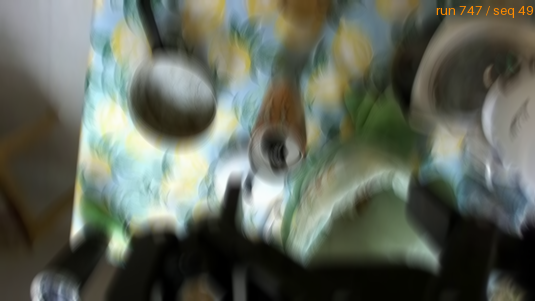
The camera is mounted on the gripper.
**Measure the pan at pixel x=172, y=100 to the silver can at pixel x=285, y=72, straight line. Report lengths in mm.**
248 mm

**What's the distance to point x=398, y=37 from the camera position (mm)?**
524 mm

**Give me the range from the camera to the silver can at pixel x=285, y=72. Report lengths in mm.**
480 mm

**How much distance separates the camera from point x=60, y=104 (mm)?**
1478 mm

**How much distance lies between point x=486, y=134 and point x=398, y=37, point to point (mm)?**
210 mm

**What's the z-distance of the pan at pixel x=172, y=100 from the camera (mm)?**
599 mm

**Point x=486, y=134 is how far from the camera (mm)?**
450 mm

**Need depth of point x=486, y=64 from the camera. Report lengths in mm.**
434 mm

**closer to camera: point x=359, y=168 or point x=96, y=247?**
point x=359, y=168

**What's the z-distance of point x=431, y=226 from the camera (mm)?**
136 mm

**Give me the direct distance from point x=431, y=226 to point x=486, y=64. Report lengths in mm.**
410 mm

